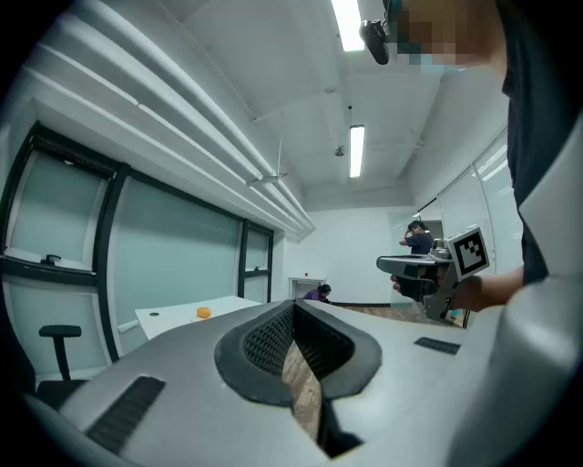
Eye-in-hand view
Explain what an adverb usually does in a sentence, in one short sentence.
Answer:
An adverb usually modifies a verb, an adjective or another adverb.
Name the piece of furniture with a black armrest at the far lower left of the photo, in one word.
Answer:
Chair
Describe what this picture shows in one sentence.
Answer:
A fisheye view from a gripper shows a white-walled room with large windows on the left, a white table, and a few people, one of them close by on the right holding a device with a square black-and-white marker.
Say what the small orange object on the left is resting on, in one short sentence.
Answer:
It is resting on the white table.
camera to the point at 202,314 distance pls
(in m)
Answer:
around 0.69 m
